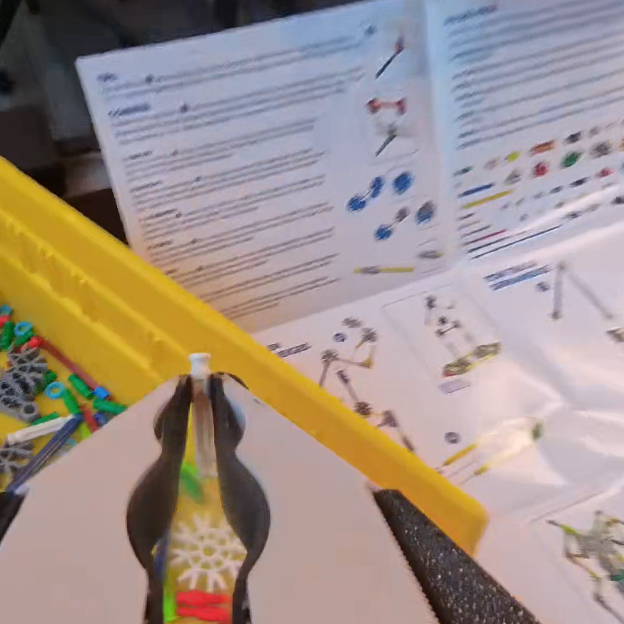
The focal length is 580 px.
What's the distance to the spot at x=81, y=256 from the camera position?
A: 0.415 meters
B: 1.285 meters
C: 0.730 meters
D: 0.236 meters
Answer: D
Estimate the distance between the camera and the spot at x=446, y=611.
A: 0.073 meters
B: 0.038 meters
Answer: A
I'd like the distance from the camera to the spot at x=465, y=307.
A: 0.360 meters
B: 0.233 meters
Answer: A
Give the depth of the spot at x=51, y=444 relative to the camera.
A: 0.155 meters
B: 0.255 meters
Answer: B
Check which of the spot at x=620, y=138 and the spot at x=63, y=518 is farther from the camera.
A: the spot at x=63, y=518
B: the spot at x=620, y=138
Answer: B
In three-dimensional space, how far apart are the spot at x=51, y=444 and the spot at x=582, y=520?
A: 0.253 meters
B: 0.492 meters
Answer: A
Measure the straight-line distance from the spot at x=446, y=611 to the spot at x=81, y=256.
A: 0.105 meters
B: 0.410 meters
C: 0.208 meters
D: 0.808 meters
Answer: C
